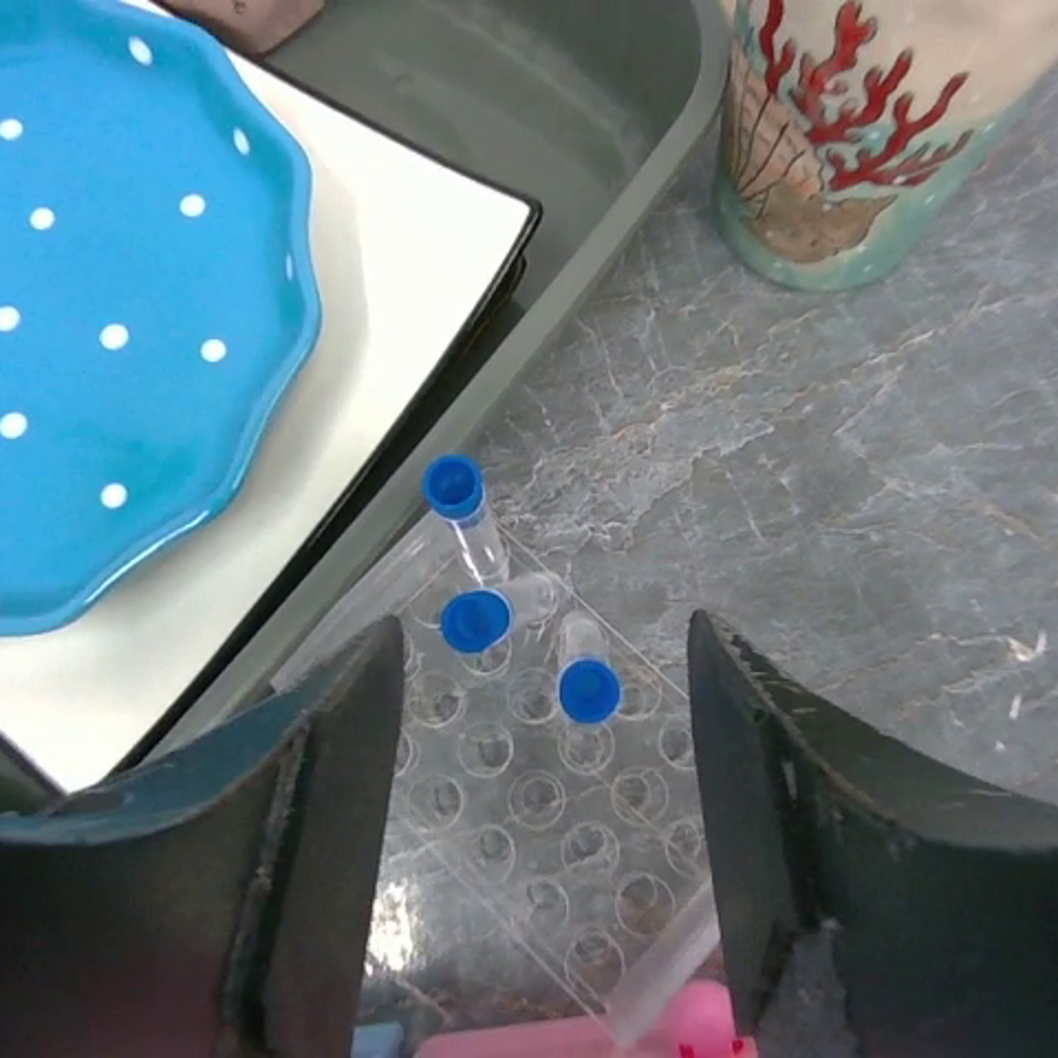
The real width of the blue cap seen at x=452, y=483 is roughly 1.3 cm.
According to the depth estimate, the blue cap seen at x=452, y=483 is 19.6 cm from the camera.
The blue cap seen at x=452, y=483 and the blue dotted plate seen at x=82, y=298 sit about 13.6 cm from each other.
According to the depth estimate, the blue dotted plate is 24.7 cm from the camera.
